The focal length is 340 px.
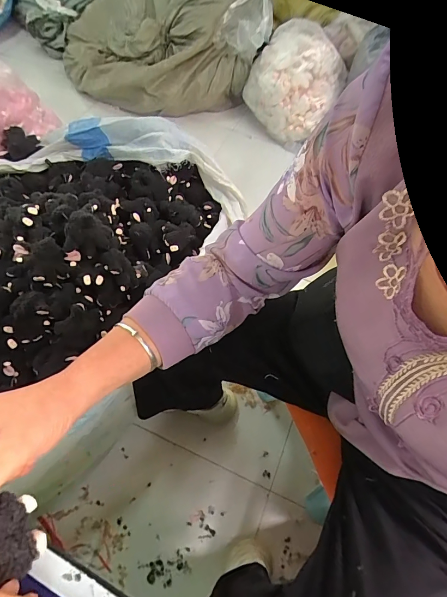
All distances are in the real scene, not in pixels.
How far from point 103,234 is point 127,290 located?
0.495ft

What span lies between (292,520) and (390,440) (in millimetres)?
491

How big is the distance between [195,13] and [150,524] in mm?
1582

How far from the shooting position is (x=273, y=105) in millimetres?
1275

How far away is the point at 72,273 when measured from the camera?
835 millimetres

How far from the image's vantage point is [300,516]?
2.519ft

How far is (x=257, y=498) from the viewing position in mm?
777

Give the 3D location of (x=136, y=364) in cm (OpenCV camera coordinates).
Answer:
(-9.0, 6.7, 35.0)

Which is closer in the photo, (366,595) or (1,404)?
(1,404)

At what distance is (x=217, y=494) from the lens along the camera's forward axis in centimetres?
77.6

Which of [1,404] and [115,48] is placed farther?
[115,48]

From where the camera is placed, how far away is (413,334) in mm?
270

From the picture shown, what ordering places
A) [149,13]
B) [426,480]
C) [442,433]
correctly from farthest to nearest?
[149,13] → [426,480] → [442,433]

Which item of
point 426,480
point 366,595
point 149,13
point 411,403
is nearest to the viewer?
point 411,403

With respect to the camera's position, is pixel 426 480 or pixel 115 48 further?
pixel 115 48

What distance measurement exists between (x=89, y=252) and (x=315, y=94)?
97.7 cm

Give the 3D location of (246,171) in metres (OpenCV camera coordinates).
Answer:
(0.090, -0.509, 1.365)

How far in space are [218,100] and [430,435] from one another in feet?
4.77

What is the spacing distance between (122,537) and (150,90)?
1.40m

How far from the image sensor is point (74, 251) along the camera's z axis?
84.1cm

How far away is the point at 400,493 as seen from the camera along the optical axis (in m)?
0.41

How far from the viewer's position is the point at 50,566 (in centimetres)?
27.4

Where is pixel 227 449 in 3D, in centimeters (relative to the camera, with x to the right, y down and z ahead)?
(0.9, 36.4, 82.3)
